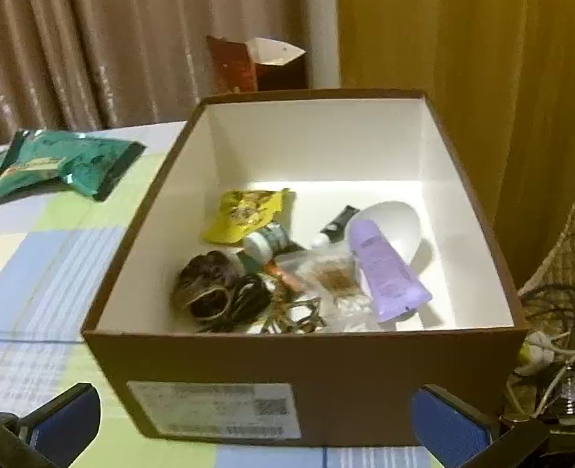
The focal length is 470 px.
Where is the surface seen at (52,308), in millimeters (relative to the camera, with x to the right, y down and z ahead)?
(-232, 71, 430)

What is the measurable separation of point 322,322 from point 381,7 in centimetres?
50.2

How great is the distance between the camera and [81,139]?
0.655m

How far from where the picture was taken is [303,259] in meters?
0.424

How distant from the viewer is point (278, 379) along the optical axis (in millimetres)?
254

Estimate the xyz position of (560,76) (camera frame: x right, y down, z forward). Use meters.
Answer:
(0.467, -0.276, 0.691)

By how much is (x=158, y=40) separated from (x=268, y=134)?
115.0 centimetres

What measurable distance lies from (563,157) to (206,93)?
117.0 cm

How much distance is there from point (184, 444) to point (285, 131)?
0.349 meters

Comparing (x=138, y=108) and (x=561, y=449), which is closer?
(x=561, y=449)

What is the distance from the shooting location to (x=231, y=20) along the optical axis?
1.411 meters

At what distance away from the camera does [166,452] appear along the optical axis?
0.304 meters

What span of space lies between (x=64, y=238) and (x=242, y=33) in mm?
1121

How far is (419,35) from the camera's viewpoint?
2.185 feet

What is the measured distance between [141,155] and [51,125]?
3.694ft

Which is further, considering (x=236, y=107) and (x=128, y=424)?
(x=236, y=107)

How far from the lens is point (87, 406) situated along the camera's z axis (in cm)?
10.9

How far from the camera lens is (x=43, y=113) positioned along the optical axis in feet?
4.992

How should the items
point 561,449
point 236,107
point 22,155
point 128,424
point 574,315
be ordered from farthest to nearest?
point 574,315, point 22,155, point 236,107, point 128,424, point 561,449

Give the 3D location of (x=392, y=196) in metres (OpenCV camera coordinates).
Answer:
(0.119, -0.044, 0.535)

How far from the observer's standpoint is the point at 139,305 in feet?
1.067

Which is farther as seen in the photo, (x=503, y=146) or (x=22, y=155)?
(x=503, y=146)

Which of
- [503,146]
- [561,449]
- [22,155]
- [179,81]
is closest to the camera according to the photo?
[561,449]
